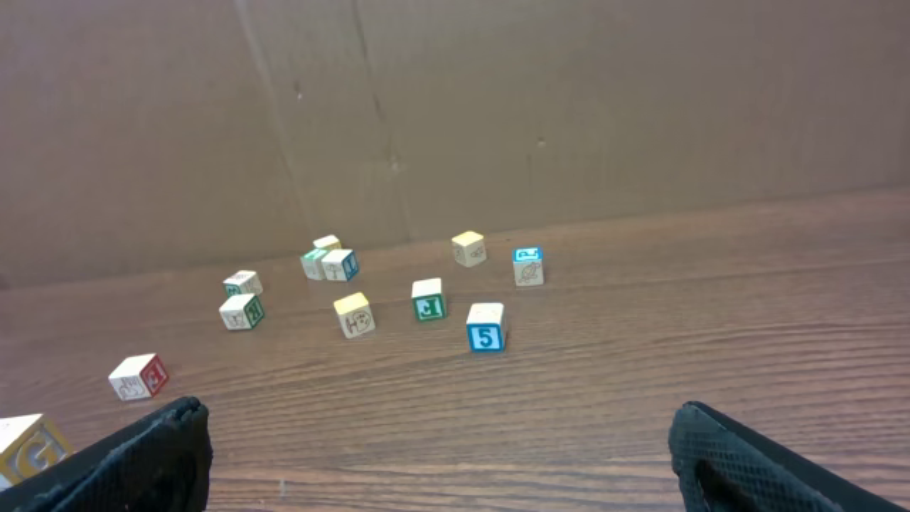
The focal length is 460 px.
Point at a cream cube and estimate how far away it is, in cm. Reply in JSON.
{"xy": [351, 306], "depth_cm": 45.5}
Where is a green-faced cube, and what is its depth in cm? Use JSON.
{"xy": [428, 299], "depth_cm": 45.4}
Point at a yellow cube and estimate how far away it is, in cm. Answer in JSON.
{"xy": [36, 447], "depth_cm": 22.6}
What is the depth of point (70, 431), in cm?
40.6
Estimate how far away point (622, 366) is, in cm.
35.6
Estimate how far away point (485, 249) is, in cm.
55.5
